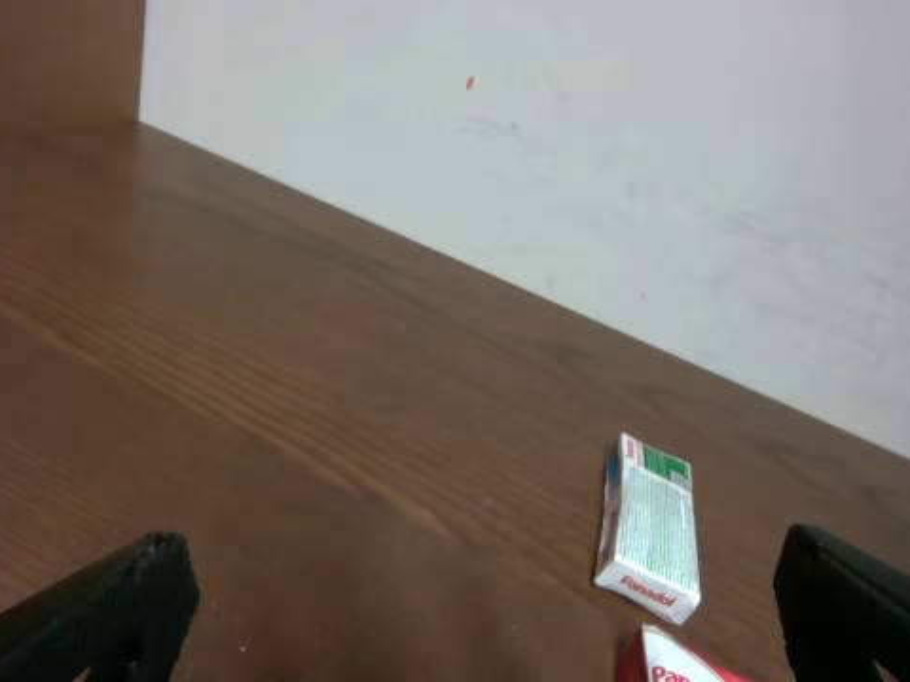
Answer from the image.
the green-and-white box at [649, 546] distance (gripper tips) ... 25.9 centimeters
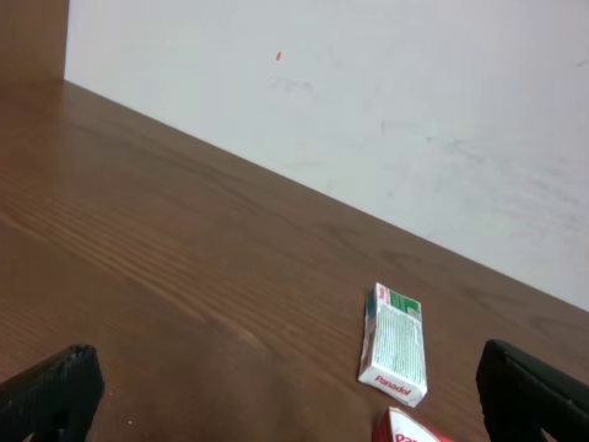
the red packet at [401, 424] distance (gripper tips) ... 21.6 centimeters
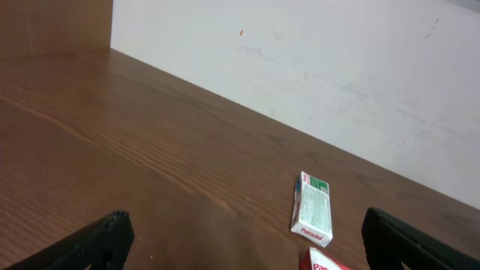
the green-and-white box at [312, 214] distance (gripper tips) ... 26.1 centimeters
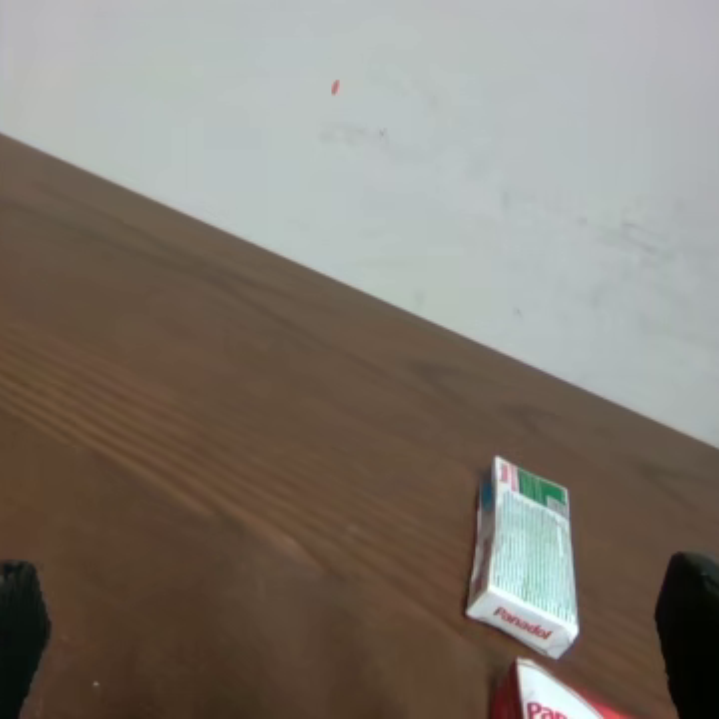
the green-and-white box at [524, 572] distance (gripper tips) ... 26.1 centimeters
